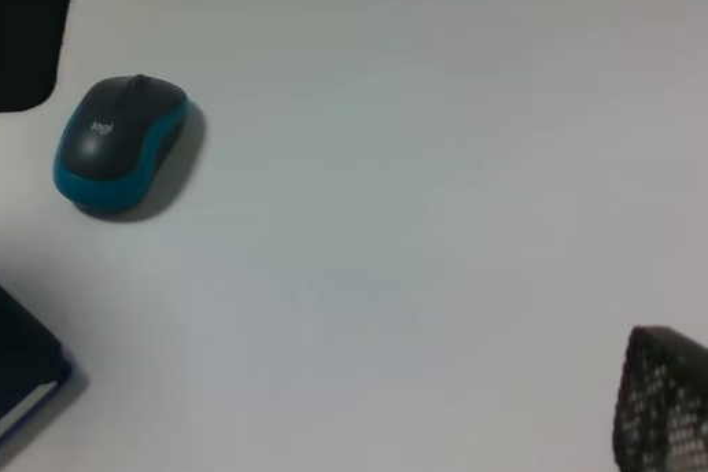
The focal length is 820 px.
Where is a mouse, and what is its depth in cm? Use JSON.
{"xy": [121, 143], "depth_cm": 43.0}
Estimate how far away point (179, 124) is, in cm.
46.2
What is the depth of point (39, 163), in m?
0.470
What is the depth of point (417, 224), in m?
0.429
